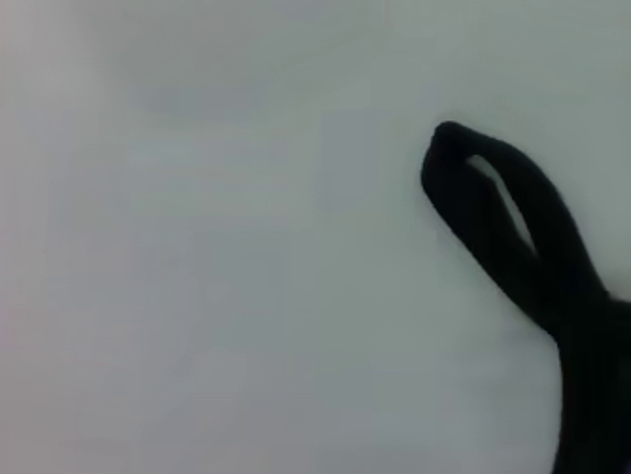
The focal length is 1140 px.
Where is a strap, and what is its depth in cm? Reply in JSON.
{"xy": [546, 276], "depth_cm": 26.7}
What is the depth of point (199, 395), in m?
0.294
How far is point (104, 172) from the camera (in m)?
0.297
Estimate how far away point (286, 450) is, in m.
0.289
